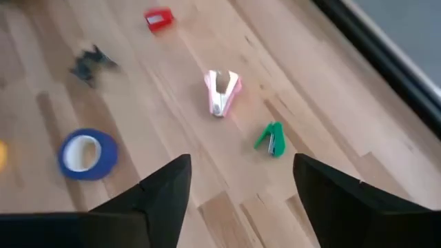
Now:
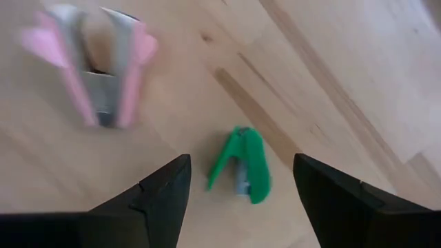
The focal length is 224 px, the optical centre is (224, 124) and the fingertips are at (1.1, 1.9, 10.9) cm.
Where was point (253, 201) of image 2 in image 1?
[276, 155]
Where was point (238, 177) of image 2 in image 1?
[269, 143]
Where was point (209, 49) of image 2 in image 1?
[262, 91]
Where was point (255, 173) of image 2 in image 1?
[277, 141]
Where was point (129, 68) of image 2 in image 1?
[232, 93]
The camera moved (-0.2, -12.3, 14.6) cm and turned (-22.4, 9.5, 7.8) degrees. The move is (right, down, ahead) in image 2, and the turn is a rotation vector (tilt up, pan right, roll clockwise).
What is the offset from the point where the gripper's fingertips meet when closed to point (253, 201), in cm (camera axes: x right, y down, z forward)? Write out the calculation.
Same point in image 1: (276, 155)
Lens distortion: small
Without the rotation = (276, 155) rotated by (22.4, -9.5, -7.8) degrees = (236, 61)
Shift in y = 61 - 201 = -140 px
Pixels from centre = 61 - 124 = -63 px
Depth = (focal length * move down - pixels from centre * move ahead) / shift = (224 * (-12.3) - (-63) * 14.6) / (-140) = (-2755.2 - (-919.8)) / (-140) = -1835.4 / (-140) = 13.1 cm
Right of the camera = (x - centre x) * depth / focal length = (253 - 224) * 13.1 / 224 = 1.7 cm
Down from the camera = (y - centre y) * depth / focal length = (201 - 124) * 13.1 / 224 = 4.5 cm
Offset = (right, down, depth) - fingertips = (1.7, 4.5, 13.1) - (1.1, 1.9, 10.9) = (0.6, 2.6, 2.2) cm
Between the fingers? no
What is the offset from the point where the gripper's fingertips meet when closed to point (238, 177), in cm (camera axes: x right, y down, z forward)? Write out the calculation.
Same point in image 1: (269, 143)
Lens distortion: small
Without the rotation = (269, 143) rotated by (22.4, -9.5, -7.8) degrees = (228, 50)
Shift in y = 50 - 177 = -127 px
Pixels from centre = 50 - 124 = -74 px
Depth = (focal length * move down - pixels from centre * move ahead) / shift = (224 * (-12.3) - (-74) * 14.6) / (-127) = (-2755.2 - (-1080.4)) / (-127) = -1674.8 / (-127) = 13.2 cm
Right of the camera = (x - centre x) * depth / focal length = (238 - 224) * 13.2 / 224 = 0.8 cm
Down from the camera = (y - centre y) * depth / focal length = (177 - 124) * 13.2 / 224 = 3.1 cm
Offset = (right, down, depth) - fingertips = (0.8, 3.1, 13.2) - (1.1, 1.9, 10.9) = (-0.3, 1.2, 2.3) cm
Between the fingers? no
